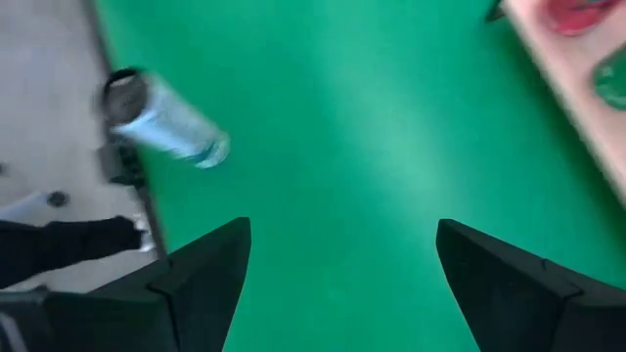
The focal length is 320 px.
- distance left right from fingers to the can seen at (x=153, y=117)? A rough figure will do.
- Left 16 cm.
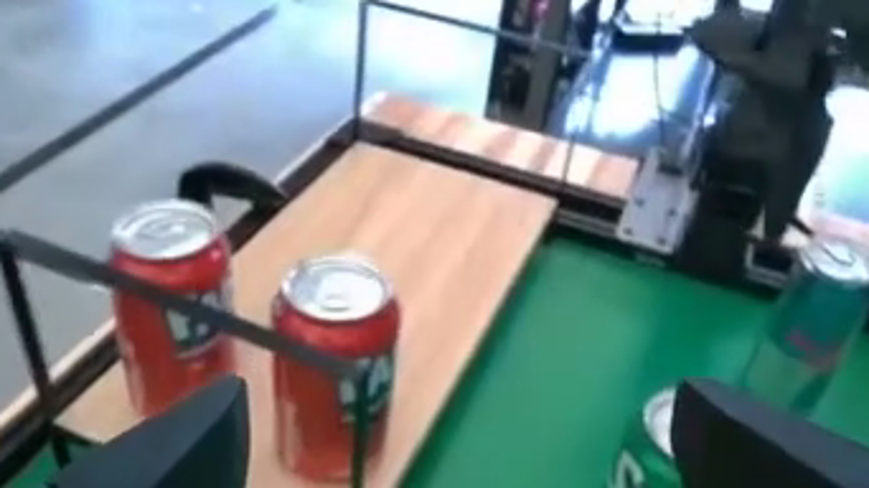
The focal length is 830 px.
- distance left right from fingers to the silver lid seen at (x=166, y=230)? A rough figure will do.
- Left 13 cm.
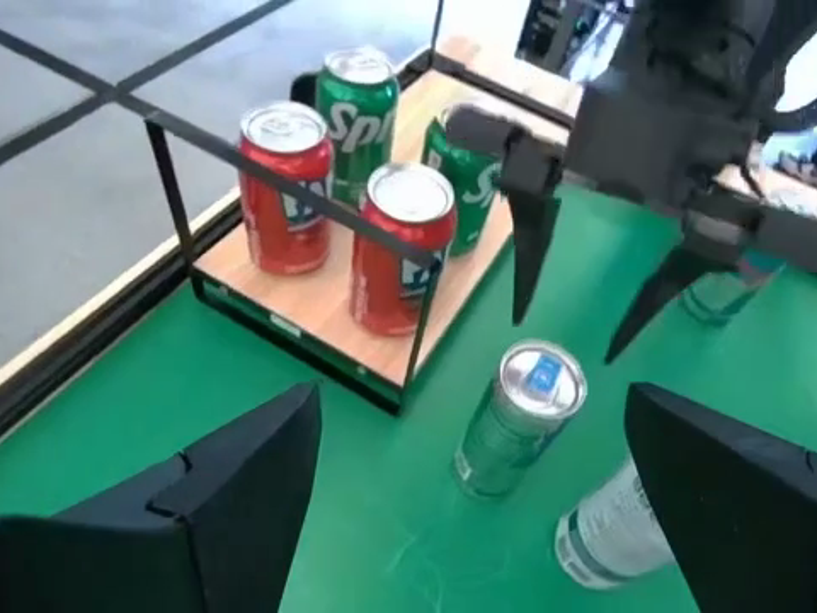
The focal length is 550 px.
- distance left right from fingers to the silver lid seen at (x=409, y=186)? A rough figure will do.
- Left 2 cm.
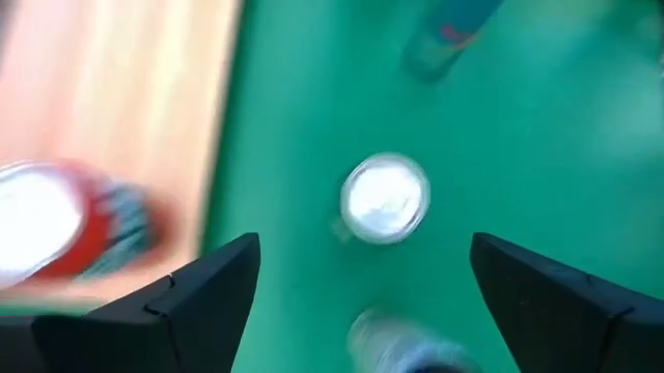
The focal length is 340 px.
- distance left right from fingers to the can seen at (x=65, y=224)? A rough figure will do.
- Left 14 cm.
